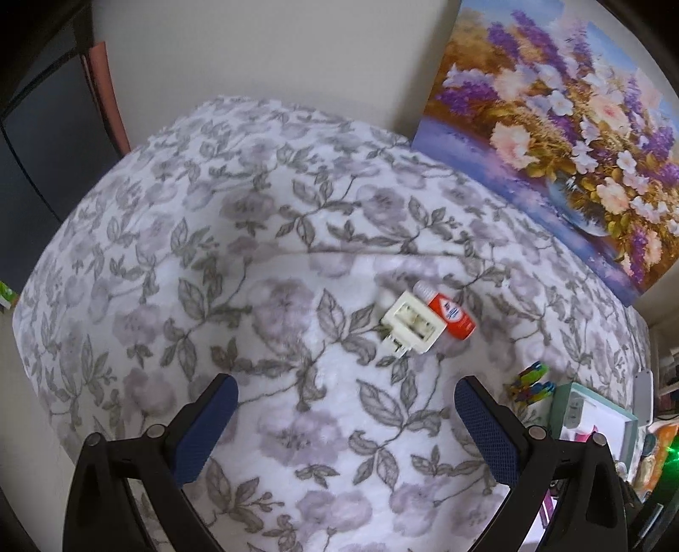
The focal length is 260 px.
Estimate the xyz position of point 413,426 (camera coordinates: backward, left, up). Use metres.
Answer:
(-0.210, -0.062, -0.116)

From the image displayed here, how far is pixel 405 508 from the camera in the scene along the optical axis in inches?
6.93

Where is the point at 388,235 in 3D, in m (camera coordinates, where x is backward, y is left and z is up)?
(-0.292, -0.052, 0.073)

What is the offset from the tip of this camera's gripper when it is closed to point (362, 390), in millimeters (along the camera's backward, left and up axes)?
(-89, -17, -46)

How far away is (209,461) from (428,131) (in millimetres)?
514

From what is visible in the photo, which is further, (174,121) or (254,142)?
(174,121)

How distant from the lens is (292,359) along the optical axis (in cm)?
22.3

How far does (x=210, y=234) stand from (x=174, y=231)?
2.19 inches

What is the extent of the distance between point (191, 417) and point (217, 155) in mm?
398

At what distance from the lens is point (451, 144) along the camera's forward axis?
1.114 ft

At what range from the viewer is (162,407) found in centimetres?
18.6

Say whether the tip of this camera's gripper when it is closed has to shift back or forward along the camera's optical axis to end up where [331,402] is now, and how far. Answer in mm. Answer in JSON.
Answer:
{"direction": "forward", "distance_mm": 82}

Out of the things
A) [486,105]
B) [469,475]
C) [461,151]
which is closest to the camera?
[469,475]

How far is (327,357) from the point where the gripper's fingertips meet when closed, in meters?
0.100

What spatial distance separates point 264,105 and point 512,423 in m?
0.597

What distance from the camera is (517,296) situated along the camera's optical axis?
280 millimetres

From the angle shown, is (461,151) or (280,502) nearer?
(280,502)

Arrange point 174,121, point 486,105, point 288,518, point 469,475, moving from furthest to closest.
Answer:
1. point 174,121
2. point 486,105
3. point 469,475
4. point 288,518

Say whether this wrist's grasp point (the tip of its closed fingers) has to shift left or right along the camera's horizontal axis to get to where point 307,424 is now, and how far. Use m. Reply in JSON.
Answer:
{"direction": "left", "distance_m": 0.030}

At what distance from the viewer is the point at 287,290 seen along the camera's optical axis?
249mm

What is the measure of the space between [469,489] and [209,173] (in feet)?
1.659

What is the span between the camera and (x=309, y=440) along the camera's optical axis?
0.644 ft

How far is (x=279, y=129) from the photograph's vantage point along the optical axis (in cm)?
36.7

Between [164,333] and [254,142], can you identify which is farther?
[254,142]

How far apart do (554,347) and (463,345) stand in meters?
0.147

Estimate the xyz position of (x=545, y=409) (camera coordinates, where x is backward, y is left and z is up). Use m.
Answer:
(-0.223, -0.242, -0.134)

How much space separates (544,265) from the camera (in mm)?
308
